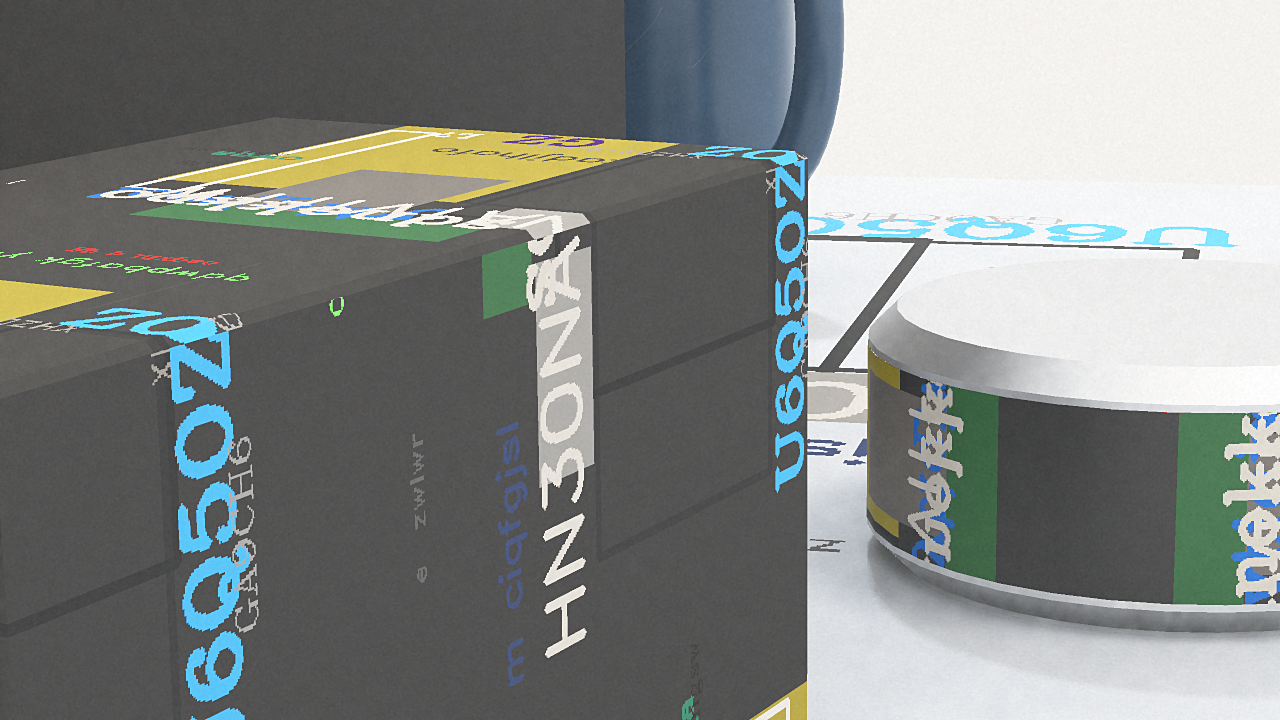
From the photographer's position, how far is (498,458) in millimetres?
229

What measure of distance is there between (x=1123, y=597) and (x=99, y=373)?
19.3 cm

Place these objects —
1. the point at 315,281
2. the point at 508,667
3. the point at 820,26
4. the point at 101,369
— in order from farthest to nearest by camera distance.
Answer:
1. the point at 820,26
2. the point at 508,667
3. the point at 315,281
4. the point at 101,369

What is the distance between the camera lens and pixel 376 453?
213 mm

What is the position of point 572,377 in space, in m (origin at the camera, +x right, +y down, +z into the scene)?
(-0.006, 0.002, 0.239)

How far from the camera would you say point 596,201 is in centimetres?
24.6

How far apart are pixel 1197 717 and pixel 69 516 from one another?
175mm

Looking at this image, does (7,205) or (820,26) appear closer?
(7,205)

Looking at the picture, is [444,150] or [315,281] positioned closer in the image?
[315,281]

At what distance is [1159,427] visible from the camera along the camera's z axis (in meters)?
0.341

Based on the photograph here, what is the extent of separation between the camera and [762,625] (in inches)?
10.93

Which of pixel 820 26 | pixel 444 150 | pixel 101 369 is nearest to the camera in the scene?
pixel 101 369

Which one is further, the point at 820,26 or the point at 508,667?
the point at 820,26

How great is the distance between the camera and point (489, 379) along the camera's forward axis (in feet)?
0.745

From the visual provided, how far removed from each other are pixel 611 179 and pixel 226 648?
7.6cm

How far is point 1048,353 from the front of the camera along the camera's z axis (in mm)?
351

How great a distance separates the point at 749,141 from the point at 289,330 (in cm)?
38.0

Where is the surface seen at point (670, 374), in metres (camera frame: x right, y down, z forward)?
(0.003, 0.001, 0.255)

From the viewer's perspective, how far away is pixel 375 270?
0.700ft

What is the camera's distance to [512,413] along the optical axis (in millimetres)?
231

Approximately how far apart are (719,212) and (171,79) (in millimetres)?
142

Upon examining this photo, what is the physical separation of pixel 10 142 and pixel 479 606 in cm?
14.3

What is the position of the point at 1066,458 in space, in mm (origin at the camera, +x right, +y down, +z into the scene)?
(54, 13, 346)
